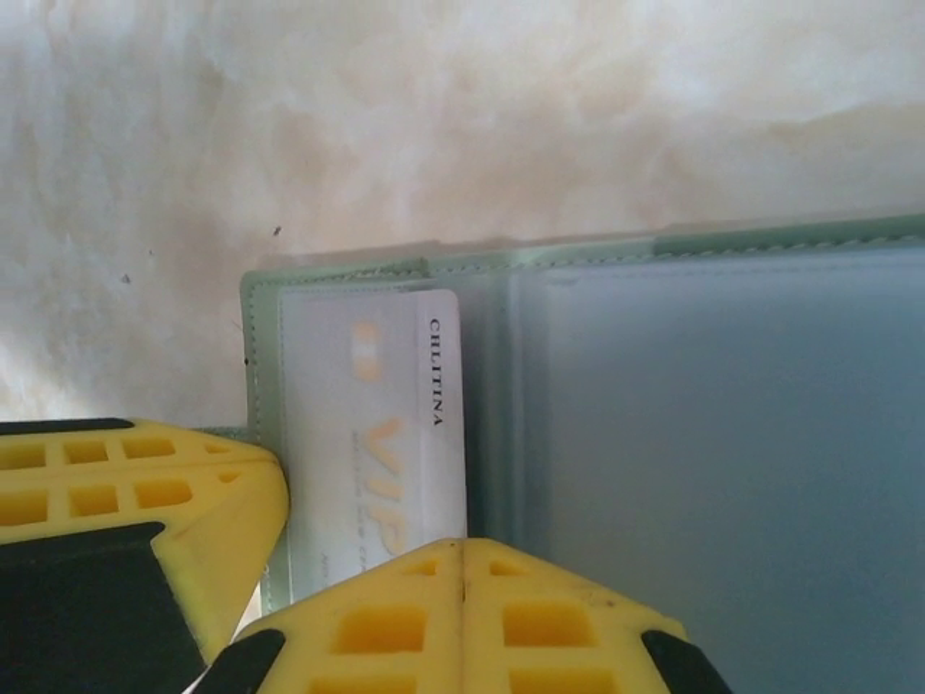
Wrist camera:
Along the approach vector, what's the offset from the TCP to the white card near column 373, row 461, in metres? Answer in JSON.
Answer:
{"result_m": 0.027}
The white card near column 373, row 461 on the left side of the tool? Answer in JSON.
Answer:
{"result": true}
